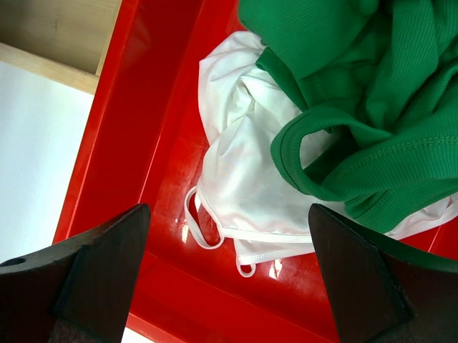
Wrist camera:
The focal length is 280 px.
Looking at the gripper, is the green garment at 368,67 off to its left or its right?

The green garment at 368,67? right.

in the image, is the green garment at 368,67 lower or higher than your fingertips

In the image, the green garment at 368,67 appears higher than the fingertips.

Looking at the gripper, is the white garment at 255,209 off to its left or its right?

The white garment at 255,209? right.

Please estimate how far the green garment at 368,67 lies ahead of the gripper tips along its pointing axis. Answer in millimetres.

Close to 99 mm.

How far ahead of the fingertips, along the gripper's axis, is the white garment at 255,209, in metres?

Around 0.038 m to go.

